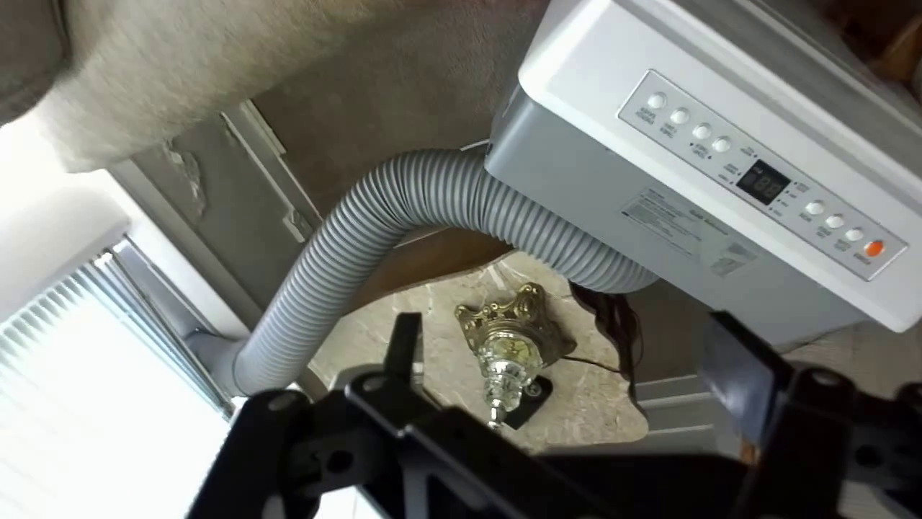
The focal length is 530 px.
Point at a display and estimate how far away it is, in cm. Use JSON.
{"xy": [763, 182], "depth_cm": 48.7}
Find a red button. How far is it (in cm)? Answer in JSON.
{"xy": [875, 247], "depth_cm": 50.5}
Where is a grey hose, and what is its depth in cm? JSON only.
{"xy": [430, 188], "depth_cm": 82.6}
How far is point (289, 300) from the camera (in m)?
0.967
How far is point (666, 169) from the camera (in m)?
0.490
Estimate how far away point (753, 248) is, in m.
0.548
